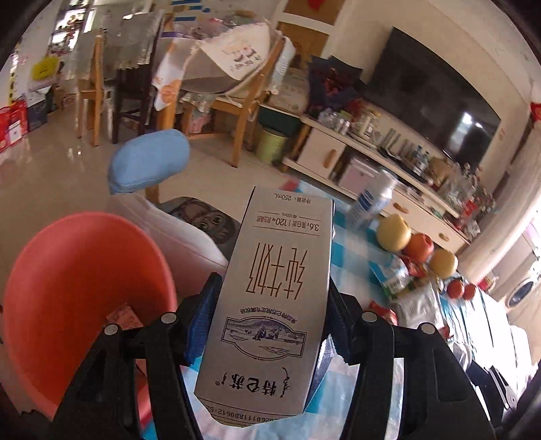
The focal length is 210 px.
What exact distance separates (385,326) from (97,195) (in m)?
1.22

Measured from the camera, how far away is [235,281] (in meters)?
0.10

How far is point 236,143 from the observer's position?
4.168 feet

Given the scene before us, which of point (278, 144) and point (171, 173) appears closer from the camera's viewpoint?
point (171, 173)

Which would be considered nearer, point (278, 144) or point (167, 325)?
point (167, 325)

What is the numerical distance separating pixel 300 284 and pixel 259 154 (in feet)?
5.05

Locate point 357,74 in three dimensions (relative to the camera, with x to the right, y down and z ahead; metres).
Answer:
(0.620, -1.047, 1.135)

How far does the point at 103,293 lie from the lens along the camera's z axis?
0.650 ft

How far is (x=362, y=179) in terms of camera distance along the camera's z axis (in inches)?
50.76

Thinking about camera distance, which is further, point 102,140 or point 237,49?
point 102,140

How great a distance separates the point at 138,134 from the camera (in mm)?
1080

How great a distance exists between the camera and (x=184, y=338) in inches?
2.56

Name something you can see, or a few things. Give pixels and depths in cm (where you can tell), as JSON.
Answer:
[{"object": "pink bin", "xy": [77, 298]}, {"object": "blue-backed chair", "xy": [148, 166], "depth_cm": 41.9}, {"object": "grey milk carton", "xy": [277, 291], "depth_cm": 9.8}]

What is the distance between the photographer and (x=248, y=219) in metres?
0.12

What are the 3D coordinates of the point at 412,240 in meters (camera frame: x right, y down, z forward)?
(0.325, 0.045, 0.400)

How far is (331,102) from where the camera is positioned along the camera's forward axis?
119.8cm

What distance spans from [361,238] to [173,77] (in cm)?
115.4

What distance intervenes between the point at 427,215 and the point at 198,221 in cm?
157.0
